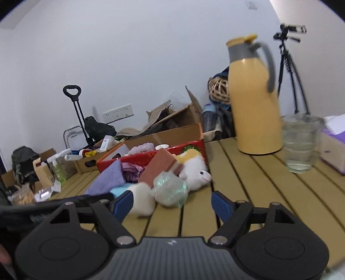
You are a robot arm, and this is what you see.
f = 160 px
farther from viewpoint the surface at x=115, y=152 vs the white plush toy near x=196, y=172 = the surface at x=115, y=152
viewer distance to the surface at x=276, y=160 = 0.326 m
the surface at x=163, y=101 camera distance = 1.106 m
Distance (the surface at x=276, y=160, the white plush toy near x=196, y=172) = 0.203 m
sensor-to-surface at x=98, y=113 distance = 1.184 m
dist the surface at x=287, y=94 to the surface at x=300, y=105 = 0.152 m
the surface at x=115, y=152–the surface at x=184, y=83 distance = 0.746 m
